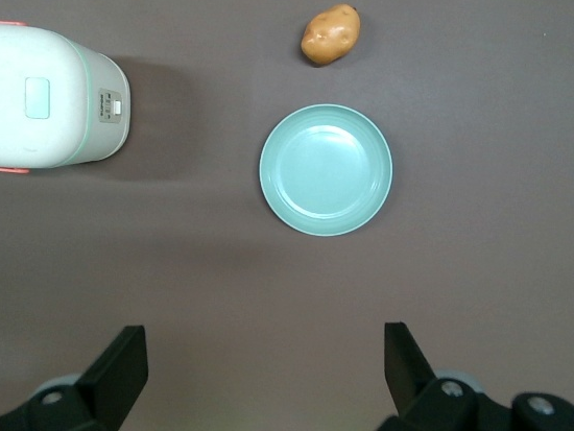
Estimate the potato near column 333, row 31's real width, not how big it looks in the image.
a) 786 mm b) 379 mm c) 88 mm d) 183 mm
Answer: c)
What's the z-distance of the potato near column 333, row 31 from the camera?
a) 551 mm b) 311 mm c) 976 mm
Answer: a)
